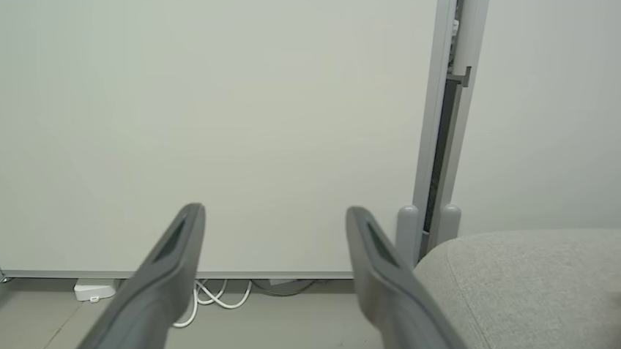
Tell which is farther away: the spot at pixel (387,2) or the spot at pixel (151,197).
the spot at pixel (151,197)
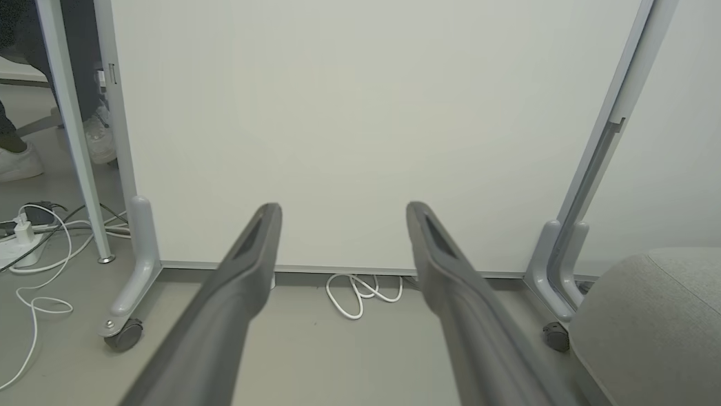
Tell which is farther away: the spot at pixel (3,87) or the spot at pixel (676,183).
the spot at pixel (3,87)
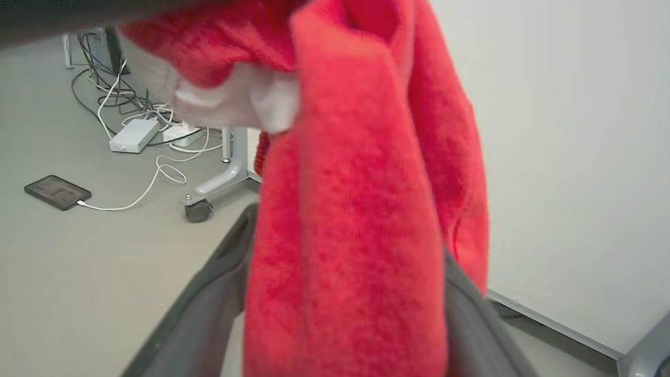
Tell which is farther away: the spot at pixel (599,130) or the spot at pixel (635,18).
the spot at pixel (599,130)
